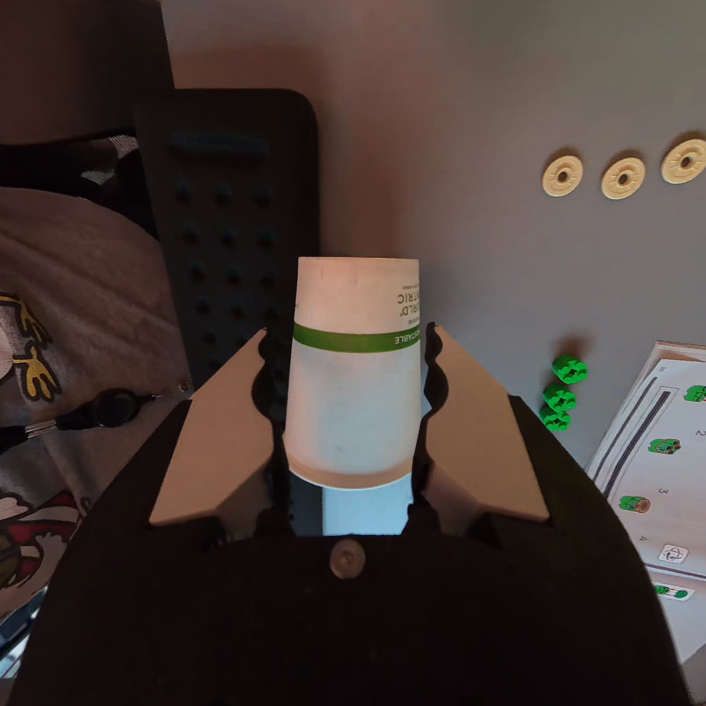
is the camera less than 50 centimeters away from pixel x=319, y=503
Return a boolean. true
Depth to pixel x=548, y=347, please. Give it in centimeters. 19 centimeters
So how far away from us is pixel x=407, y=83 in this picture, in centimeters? 15 centimeters
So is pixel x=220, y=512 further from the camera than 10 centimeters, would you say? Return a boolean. false
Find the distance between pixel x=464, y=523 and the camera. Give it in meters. 0.07 meters
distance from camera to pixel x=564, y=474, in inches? 3 inches
